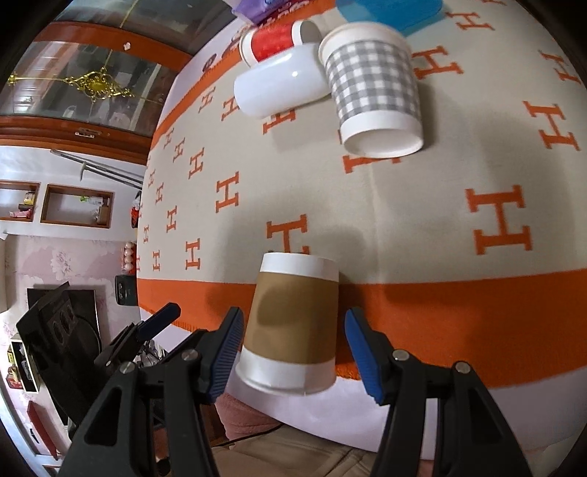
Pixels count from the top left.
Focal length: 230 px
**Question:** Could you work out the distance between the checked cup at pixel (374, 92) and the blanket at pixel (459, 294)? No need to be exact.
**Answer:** ~13 cm

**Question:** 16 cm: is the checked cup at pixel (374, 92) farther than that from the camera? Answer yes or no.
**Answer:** No

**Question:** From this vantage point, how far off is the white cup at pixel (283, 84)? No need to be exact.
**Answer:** It's 16 cm away.

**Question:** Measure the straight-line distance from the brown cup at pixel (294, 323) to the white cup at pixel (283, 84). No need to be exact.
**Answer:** I get 19 cm.

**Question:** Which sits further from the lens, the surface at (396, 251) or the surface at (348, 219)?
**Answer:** Probably the surface at (348, 219).

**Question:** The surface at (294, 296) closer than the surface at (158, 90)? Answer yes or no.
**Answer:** Yes

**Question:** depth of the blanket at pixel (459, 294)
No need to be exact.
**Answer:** 11 cm.

